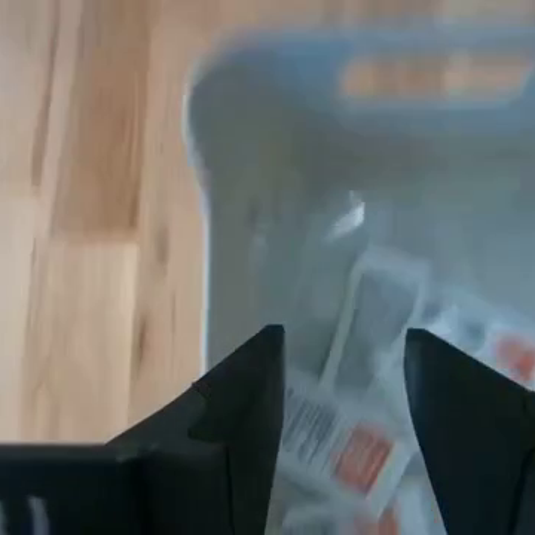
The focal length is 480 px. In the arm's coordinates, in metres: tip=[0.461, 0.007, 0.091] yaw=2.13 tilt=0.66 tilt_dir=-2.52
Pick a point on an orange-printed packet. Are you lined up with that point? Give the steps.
Orange-printed packet: at (344, 455)
Spot straight below the gripper: (348, 383)
Gap right in the image ≈ -0.002 m
Gap up in the image ≈ -0.024 m
Image right, in the arm's axes = (cos(yaw), sin(yaw)) = (cos(2.13), sin(2.13)) = (-0.531, 0.848)
Image up, in the arm's axes = (-sin(yaw), cos(yaw)) = (-0.848, -0.531)
Move = gap right × image right + gap up × image up = -0.002 × (-0.531, 0.848) + (-0.024) × (-0.848, -0.531) = (0.021, 0.011) m
Target = tip + move = (0.461, 0.007) + (0.021, 0.011) = (0.482, 0.018) m
Length of the move = √(0.021² + 0.011²) = 0.024 m
Lined up (within 0.02 m)? 0.024 ≥ 0.02, so no
